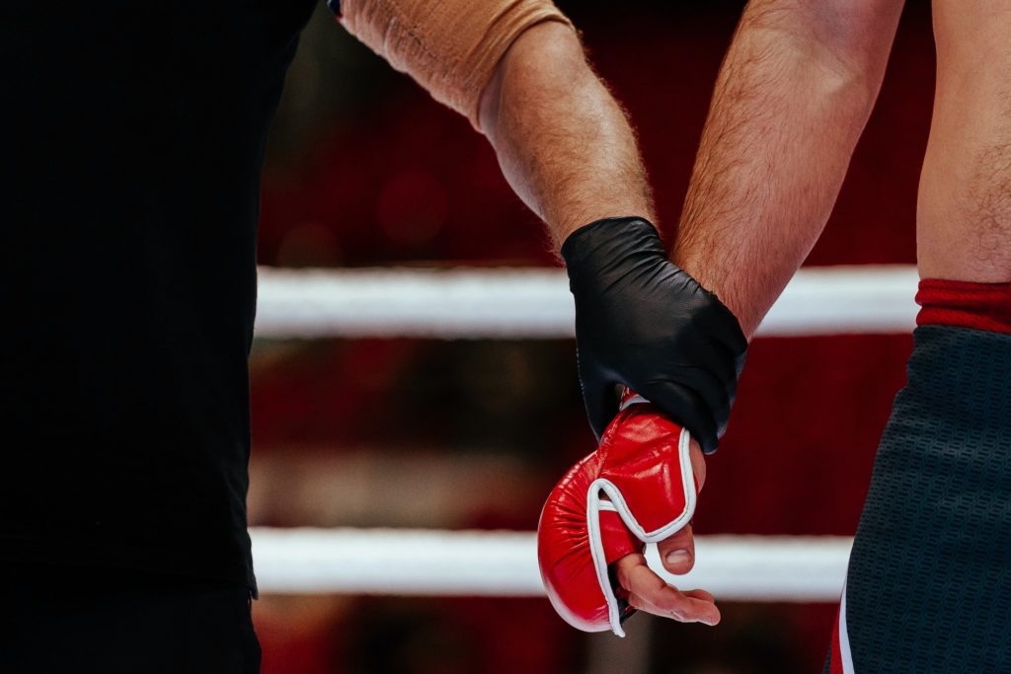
The z-distance from the camera to the red mma glove at pixel 614,513 is 1069 mm.
